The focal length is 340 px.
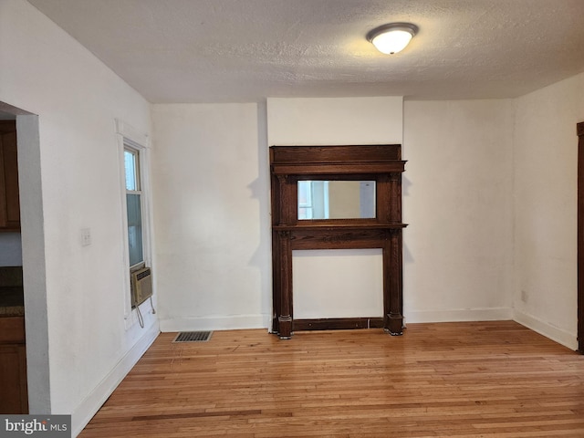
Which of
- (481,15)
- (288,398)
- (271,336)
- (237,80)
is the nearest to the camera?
(481,15)

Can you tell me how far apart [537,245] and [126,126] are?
4.33m

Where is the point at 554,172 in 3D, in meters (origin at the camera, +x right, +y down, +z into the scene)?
(2.65, -0.47, 3.47)

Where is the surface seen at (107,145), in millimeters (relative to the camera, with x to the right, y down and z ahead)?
(-1488, -592, 2766)

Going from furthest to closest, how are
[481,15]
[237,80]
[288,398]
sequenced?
[237,80] → [288,398] → [481,15]

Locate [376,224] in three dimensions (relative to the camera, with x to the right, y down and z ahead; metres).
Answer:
(0.90, 0.06, 3.66)

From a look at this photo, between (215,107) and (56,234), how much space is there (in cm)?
231

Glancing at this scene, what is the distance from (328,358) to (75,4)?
319 cm

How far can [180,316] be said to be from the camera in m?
3.95

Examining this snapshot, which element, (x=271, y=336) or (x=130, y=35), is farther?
(x=271, y=336)

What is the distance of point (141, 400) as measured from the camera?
2.60 metres

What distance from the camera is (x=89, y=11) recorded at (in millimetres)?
1969

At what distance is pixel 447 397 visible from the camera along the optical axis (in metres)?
2.54

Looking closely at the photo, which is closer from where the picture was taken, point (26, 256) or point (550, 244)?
point (26, 256)

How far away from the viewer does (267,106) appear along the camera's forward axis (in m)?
3.70

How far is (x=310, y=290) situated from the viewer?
12.7ft

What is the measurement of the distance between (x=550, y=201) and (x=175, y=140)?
4033mm

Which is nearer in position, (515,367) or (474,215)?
(515,367)

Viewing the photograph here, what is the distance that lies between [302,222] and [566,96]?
2837 millimetres

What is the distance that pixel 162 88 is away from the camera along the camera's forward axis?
3293 mm

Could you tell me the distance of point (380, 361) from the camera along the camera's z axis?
122 inches

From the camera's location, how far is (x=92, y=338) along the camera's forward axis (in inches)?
96.7

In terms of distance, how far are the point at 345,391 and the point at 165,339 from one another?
2071mm
